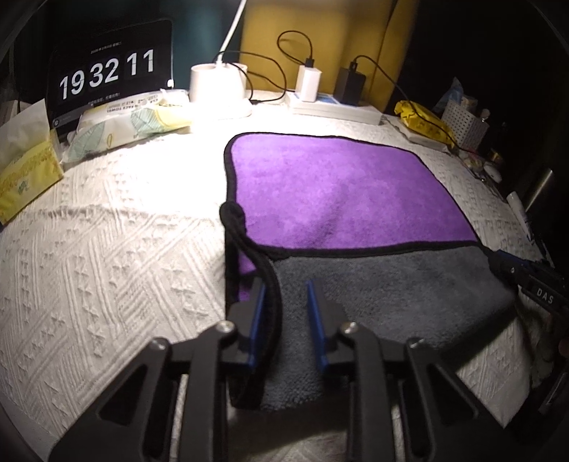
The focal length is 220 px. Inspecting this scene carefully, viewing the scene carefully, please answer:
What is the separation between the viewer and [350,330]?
0.254 feet

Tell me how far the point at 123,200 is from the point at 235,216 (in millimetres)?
118

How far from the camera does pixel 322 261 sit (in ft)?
0.49

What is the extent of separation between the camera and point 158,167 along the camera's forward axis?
0.20 m

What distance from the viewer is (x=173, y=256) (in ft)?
0.47

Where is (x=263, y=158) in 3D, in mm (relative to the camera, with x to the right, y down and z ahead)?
(-22, -76, 225)

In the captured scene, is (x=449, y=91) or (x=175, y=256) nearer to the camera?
(x=175, y=256)

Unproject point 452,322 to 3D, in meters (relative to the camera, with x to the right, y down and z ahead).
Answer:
(0.123, 0.067, 0.118)

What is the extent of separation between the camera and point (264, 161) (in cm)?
22.3

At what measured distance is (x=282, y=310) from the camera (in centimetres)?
12.3

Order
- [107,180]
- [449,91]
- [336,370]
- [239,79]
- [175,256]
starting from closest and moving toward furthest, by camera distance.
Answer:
[336,370] < [175,256] < [107,180] < [239,79] < [449,91]

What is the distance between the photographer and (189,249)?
149mm

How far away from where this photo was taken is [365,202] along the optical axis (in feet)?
0.68

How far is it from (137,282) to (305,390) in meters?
0.12

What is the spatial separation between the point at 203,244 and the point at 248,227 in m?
0.04

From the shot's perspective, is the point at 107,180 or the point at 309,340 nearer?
the point at 309,340

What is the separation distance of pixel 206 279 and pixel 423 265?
0.563 ft

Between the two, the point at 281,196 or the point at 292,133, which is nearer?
the point at 281,196

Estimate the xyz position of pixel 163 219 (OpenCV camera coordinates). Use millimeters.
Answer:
(-98, -9, 161)

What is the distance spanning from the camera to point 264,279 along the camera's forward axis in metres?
0.12

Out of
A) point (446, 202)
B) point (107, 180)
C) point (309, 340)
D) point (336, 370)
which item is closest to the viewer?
point (336, 370)

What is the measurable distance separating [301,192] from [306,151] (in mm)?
76

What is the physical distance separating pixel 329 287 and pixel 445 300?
0.331ft
